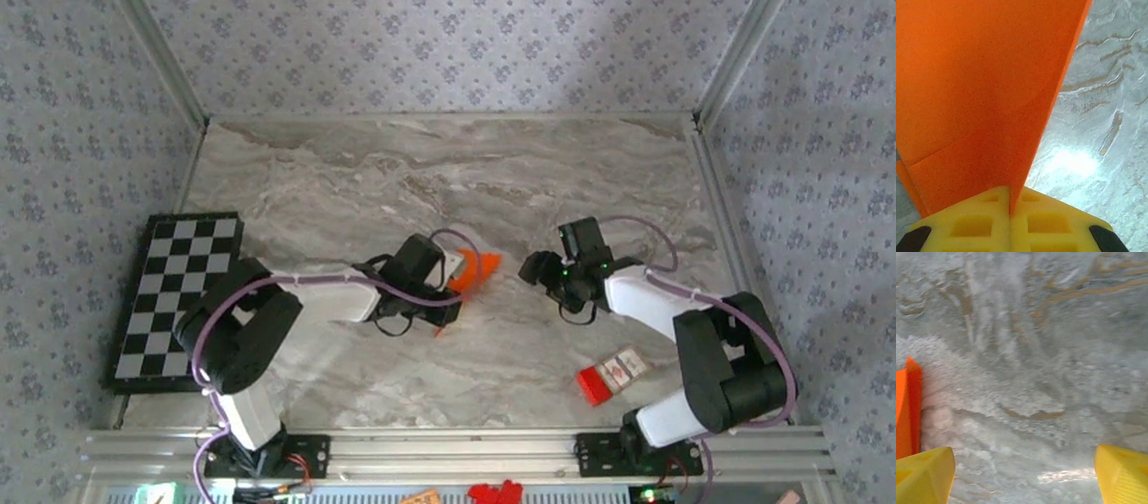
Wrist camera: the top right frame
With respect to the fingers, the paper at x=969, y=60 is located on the left.
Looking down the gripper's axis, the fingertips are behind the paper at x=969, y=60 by 0.9 in.
